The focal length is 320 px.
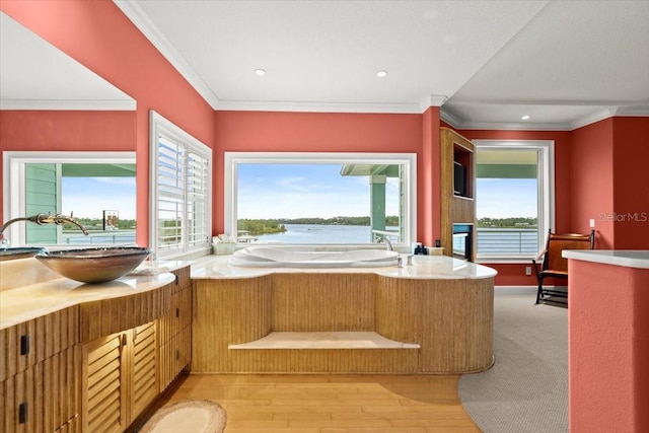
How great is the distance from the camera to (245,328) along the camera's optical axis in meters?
2.40

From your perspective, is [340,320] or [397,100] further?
[397,100]

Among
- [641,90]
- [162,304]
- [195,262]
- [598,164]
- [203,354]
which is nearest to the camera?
[162,304]

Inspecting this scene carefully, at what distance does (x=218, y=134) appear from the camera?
4.00 meters

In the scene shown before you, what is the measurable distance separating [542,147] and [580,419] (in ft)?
15.0

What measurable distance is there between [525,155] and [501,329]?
10.0ft

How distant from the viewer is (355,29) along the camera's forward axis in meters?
2.45

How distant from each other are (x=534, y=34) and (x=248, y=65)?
2.41m

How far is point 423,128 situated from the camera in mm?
4047

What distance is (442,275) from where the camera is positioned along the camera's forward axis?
8.21 feet

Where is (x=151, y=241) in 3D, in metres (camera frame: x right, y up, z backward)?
(-1.34, -0.20, -2.51)

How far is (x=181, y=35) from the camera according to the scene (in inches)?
99.9

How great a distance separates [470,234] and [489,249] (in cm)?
94

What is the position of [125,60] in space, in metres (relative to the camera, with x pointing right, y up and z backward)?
(-1.35, 1.06, -2.19)

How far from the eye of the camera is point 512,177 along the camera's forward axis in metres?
4.99

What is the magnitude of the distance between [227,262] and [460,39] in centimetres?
281

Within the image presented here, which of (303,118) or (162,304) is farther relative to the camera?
(303,118)

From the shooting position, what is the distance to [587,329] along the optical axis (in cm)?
131

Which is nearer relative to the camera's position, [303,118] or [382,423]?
[382,423]

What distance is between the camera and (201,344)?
239cm

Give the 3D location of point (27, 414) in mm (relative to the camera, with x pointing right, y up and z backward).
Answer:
(-982, -655, -1071)

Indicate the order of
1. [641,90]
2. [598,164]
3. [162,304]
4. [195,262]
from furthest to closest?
[598,164] > [641,90] > [195,262] > [162,304]

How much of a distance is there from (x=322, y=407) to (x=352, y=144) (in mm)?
2949
